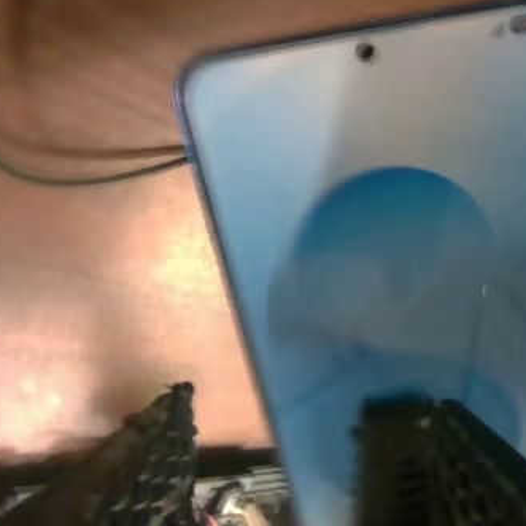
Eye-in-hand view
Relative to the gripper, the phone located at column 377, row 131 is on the right.
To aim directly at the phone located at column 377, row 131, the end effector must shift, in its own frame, up.
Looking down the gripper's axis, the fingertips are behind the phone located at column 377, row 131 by 0.028 metres.
